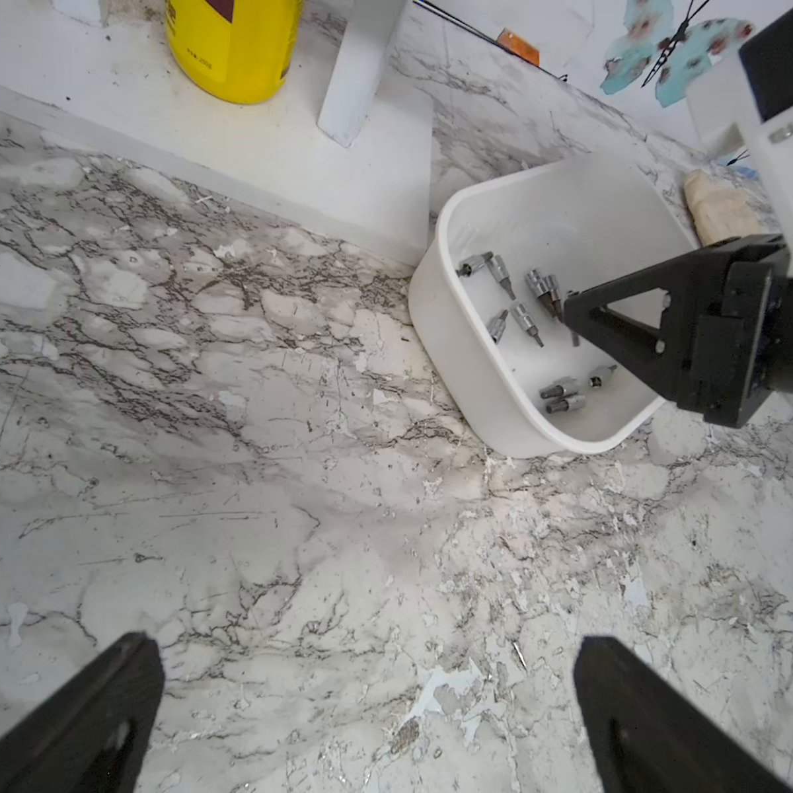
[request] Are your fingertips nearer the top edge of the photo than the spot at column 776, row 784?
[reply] Yes.
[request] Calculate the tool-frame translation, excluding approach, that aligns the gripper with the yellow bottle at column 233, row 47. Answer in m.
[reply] To center the yellow bottle at column 233, row 47 on the tool axis, the gripper moves 0.073 m to the left and 0.142 m up.
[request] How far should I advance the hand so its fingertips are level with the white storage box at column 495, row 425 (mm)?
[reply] Looks like 164 mm.
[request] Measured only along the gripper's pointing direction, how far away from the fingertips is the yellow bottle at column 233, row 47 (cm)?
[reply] Roughly 24.0 cm.
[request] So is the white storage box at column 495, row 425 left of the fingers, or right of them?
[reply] I'd say right.
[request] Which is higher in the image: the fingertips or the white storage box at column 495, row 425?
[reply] The white storage box at column 495, row 425 is higher in the image.
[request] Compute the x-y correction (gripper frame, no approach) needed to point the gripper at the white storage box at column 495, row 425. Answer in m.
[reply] The gripper should go 0.076 m to the right and 0.039 m down.
